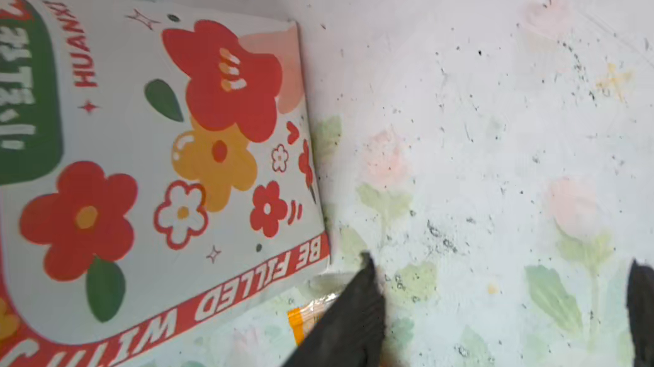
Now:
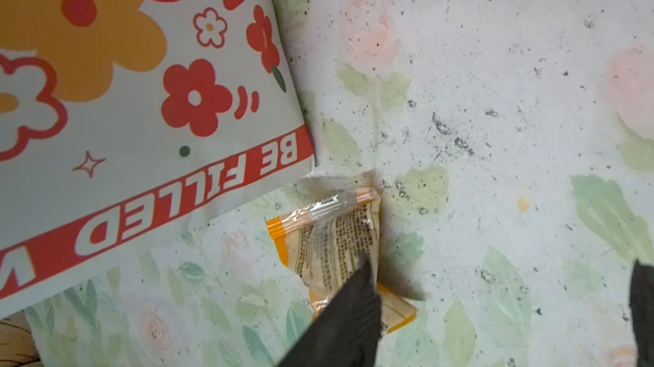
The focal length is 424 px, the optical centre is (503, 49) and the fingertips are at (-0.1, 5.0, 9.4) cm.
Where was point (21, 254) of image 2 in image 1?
[173, 314]
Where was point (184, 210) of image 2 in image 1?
[250, 292]
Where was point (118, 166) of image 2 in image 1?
[226, 256]
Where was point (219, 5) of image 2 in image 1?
[285, 142]
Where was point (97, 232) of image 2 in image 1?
[208, 303]
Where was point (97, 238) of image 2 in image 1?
[206, 308]
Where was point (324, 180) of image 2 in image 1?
[335, 276]
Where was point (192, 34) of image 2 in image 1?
[270, 163]
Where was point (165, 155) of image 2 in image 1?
[248, 250]
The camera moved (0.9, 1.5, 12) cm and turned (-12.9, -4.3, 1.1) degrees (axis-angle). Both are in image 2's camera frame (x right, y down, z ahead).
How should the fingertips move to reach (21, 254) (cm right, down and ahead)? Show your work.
In image 1: (173, 314)
Lens distortion: small
Without the rotation = (173, 314) rotated by (12.9, 4.3, -1.1) degrees = (254, 192)
Disparity in x = 254 - 21 = 233 px
Pixels from centre = 254 - 503 = -249 px
Depth = (focal length × move right - pixels from centre × move ahead) / disparity = (424 × 0.9 - (-249) × 12) / 233 = (381.6 - (-2988)) / 233 = 3369.6 / 233 = 14.5 cm
Right of the camera ≈ -16.5 cm
Down from the camera ≈ 6.5 cm
From the fingertips = (right, down, depth) - fingertips = (-16.5, 6.5, 14.5) - (-0.1, 5.0, 9.4) = (-16.4, 1.5, 5.1) cm
Between the fingers? no
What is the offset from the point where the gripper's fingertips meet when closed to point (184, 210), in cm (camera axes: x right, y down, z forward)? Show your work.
In image 1: (250, 292)
Lens distortion: small
Without the rotation = (250, 292) rotated by (12.9, 4.3, -1.1) degrees = (315, 175)
Disparity in x = 315 - 184 = 131 px
Pixels from centre = 315 - 503 = -188 px
Depth = (focal length × move right - pixels from centre × move ahead) / disparity = (424 × 0.9 - (-188) × 12) / 131 = (381.6 - (-2256)) / 131 = 2637.6 / 131 = 20.1 cm
Right of the camera ≈ -15.1 cm
Down from the camera ≈ 7.1 cm
From the fingertips = (right, down, depth) - fingertips = (-15.1, 7.1, 20.1) - (-0.1, 5.0, 9.4) = (-15.0, 2.1, 10.7) cm
Between the fingers? no
